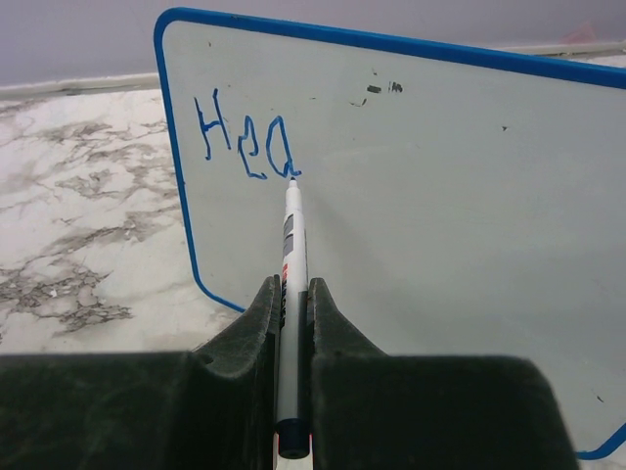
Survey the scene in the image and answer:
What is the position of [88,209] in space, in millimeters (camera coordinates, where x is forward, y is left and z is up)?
(417, 250, 32)

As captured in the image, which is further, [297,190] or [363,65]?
[297,190]

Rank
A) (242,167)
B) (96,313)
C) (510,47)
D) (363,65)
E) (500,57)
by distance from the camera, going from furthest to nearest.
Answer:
(510,47) → (96,313) → (242,167) → (363,65) → (500,57)

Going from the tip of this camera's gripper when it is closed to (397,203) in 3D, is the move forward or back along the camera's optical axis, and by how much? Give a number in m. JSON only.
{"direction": "forward", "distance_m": 0.046}

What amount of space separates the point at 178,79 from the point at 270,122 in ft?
0.207

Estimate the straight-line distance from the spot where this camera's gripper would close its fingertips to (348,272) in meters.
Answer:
0.090

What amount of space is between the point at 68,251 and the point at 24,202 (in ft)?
0.353

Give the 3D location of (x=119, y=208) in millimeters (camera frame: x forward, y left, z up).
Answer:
(413, 213, 32)

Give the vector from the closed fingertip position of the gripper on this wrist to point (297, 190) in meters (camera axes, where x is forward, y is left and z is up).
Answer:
(0.041, 0.003, 0.043)

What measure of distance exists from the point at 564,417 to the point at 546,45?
0.469 m

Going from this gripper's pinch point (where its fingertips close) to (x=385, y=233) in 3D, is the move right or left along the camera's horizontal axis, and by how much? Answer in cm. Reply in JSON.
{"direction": "right", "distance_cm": 4.4}

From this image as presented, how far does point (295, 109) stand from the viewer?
19.5cm

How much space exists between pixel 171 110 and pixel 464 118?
169 millimetres

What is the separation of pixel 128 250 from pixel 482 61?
353mm

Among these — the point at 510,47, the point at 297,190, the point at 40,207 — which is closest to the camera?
the point at 297,190

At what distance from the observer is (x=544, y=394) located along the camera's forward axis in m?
0.034

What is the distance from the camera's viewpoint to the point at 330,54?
0.567 feet

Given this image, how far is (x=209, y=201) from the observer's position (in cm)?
26.0

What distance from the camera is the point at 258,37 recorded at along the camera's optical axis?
0.184 meters

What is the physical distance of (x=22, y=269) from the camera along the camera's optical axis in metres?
0.383

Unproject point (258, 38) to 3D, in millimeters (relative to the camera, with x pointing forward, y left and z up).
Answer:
(184, 28, 97)

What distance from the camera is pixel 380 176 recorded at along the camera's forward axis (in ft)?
0.632

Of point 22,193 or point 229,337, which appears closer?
point 229,337

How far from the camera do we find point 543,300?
186mm

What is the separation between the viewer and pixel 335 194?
21.0 cm

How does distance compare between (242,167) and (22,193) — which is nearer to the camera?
(242,167)
